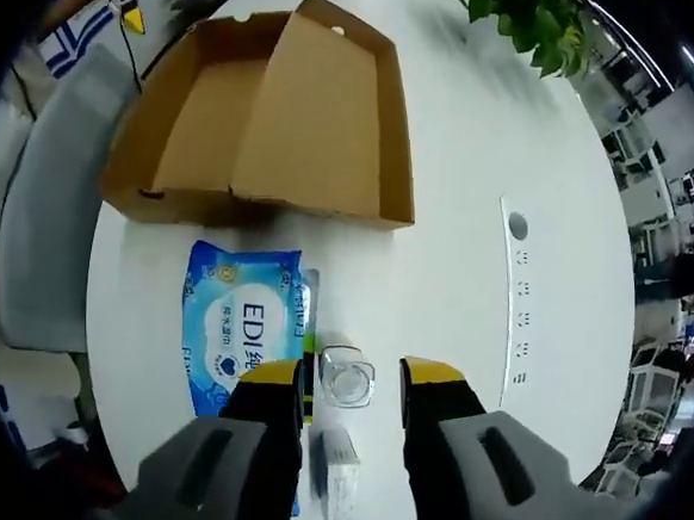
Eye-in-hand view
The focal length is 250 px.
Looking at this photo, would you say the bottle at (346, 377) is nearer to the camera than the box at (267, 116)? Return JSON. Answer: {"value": true}
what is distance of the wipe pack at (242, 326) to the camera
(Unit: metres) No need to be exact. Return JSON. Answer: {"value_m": 0.20}
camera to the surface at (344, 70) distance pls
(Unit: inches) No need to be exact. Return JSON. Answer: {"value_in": 10}
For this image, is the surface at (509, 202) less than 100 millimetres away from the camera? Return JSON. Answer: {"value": false}
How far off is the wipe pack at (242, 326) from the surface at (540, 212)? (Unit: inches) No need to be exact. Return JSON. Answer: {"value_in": 17}
